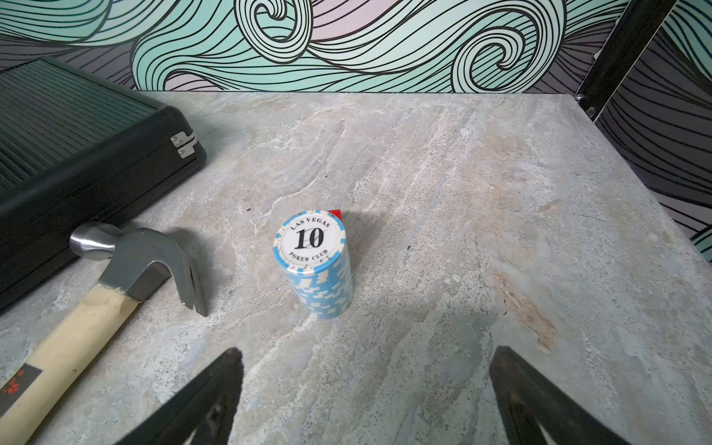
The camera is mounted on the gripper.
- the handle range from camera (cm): 16.6
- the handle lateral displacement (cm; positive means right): -18.5
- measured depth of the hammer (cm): 19.3
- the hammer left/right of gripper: left
